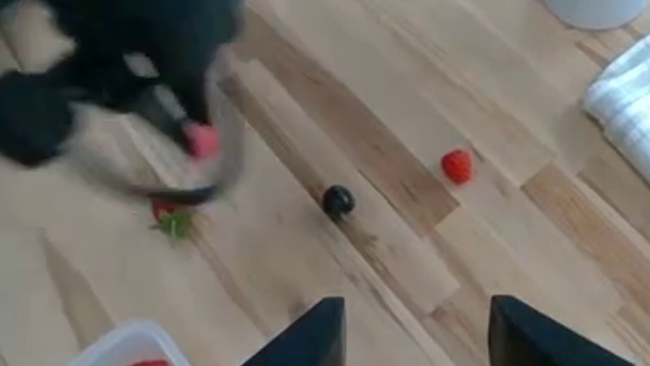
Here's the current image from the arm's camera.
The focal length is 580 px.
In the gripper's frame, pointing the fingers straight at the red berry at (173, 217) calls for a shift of 0.17 metres to the left and 0.10 metres down.
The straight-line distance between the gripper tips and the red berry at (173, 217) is 0.40 metres.
